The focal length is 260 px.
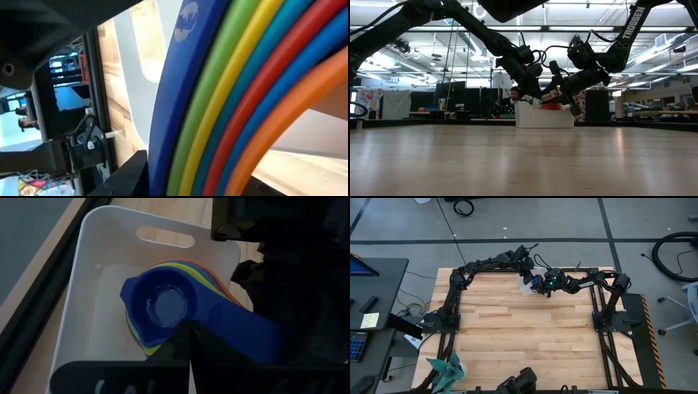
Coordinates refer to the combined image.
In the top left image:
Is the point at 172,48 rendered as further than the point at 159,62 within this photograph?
No

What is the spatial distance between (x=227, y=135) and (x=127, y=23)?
0.337 m

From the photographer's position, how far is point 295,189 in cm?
16.7

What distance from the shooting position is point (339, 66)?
57 millimetres

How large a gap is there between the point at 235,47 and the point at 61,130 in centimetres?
85.7

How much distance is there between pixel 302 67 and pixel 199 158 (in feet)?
0.118

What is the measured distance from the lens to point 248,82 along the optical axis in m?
0.066

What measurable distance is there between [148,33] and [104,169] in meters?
0.397

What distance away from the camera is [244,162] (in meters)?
0.072

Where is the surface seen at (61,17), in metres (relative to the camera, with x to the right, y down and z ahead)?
(-0.038, -0.027, 0.086)

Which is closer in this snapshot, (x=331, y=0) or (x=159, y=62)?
(x=331, y=0)

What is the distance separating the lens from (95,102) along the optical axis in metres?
0.570

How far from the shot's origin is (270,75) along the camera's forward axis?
64 millimetres

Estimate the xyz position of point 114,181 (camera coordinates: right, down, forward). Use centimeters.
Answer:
(-1.7, 2.4, 7.1)

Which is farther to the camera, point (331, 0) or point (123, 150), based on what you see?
point (123, 150)

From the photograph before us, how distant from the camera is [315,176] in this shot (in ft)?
0.502

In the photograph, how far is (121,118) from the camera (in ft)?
1.579
